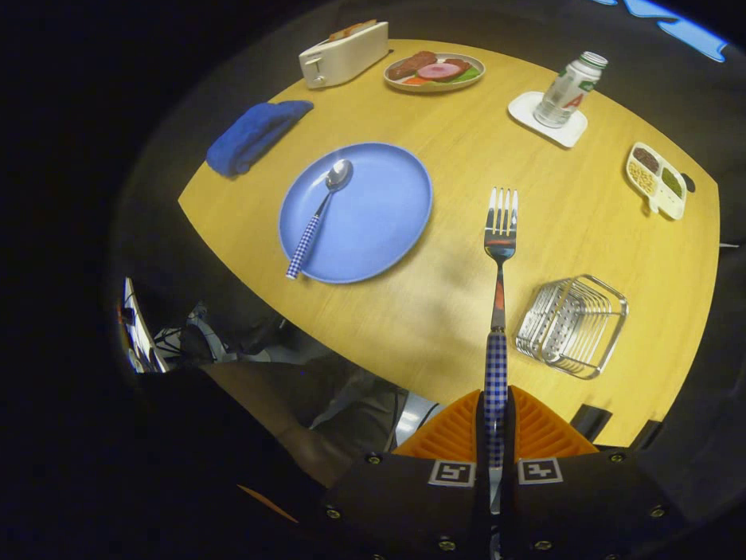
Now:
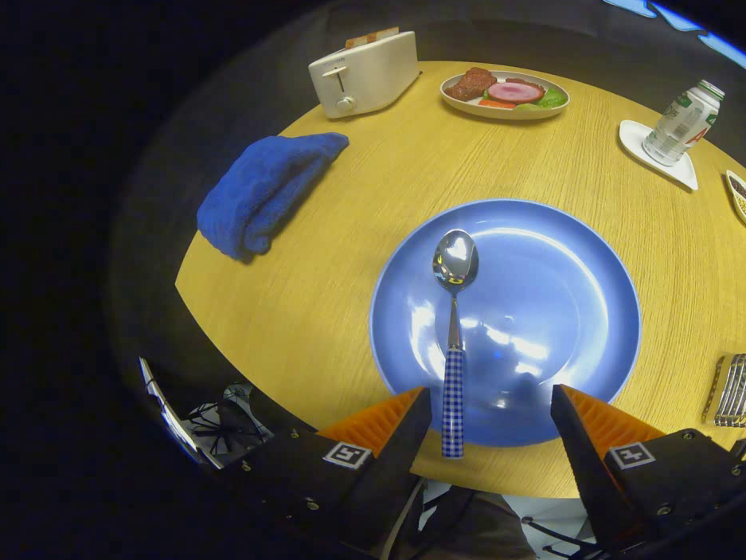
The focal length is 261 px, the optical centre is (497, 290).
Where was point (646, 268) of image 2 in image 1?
[469, 193]
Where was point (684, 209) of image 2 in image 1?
[547, 161]
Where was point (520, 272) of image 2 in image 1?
[369, 185]
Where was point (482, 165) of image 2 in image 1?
[384, 123]
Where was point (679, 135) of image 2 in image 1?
[555, 101]
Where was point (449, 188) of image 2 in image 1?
[356, 138]
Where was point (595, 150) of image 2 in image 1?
[481, 113]
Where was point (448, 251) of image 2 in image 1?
[334, 169]
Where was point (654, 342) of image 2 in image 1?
[455, 244]
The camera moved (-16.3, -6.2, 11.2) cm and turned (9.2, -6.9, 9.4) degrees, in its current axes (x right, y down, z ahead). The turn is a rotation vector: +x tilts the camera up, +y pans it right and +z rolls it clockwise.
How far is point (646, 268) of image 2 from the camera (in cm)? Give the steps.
Match in image 1: (469, 193)
Lens distortion: too large to triangulate
Depth by eye ≈ 22.7 cm
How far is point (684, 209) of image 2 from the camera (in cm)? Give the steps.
Match in image 1: (547, 161)
Lens distortion: too large to triangulate
Depth by eye ≈ 26.3 cm
